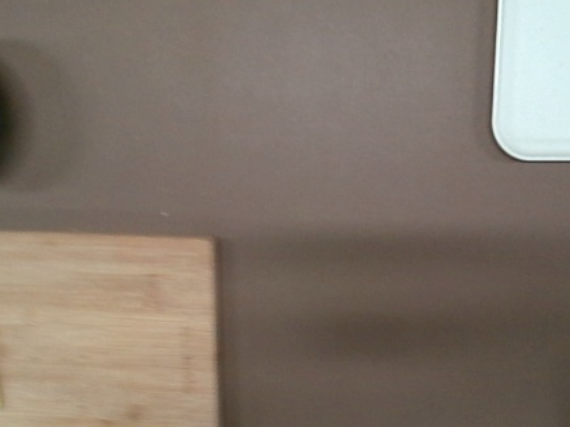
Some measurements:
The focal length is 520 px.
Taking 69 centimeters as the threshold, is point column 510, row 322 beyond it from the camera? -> No
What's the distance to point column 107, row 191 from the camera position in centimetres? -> 50
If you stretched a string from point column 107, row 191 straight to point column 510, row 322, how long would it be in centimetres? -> 39
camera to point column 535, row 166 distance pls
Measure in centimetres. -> 45
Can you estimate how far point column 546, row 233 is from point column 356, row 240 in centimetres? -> 17
